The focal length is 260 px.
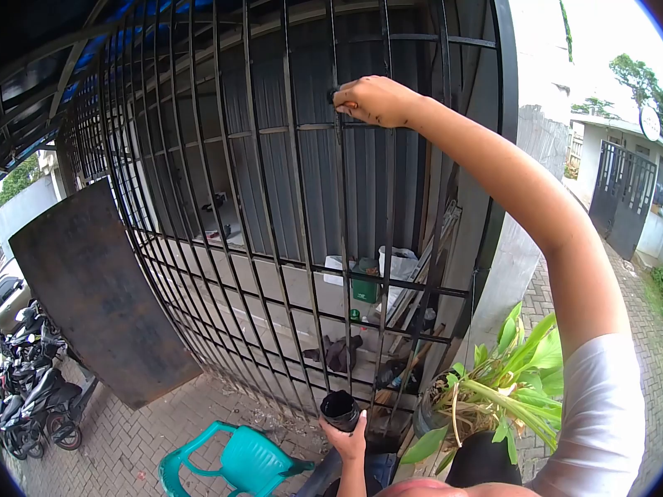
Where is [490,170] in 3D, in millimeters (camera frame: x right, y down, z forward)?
(179, -90, 238)

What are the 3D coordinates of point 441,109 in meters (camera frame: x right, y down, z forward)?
(0.145, -0.184, 0.278)

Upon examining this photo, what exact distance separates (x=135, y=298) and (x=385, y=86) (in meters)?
1.802

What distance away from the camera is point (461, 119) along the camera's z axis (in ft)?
0.859

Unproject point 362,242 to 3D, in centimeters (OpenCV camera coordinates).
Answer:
(28.1, -5.6, 228.6)

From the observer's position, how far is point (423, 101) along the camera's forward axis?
294 millimetres

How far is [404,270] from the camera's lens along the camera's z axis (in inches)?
81.27

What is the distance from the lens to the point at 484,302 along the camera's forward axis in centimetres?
65.5

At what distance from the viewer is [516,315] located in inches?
23.05

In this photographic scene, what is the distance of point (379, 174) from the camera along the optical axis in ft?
6.626

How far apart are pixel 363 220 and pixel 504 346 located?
5.690 ft

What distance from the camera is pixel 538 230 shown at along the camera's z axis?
201 millimetres

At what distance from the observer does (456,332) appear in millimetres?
647

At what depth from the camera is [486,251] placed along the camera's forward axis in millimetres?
495
